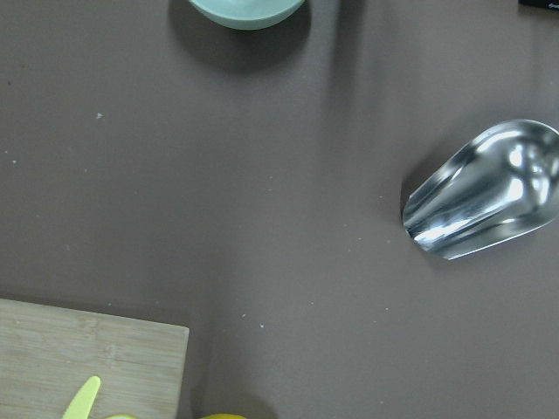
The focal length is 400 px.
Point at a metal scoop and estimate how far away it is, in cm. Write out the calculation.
Position in the image: (493, 194)
Edge pixels: (468, 143), (504, 241)
Apparent size = √((504 - 468)² + (241 - 143)²) = 104 px
Real size ≈ 9.3 cm
Depth = focal length · real size / apparent size = 400 · 9.3 / 104 = 35.8 cm
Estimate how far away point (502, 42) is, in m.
0.394
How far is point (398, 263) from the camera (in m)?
0.383
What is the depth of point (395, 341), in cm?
38.0
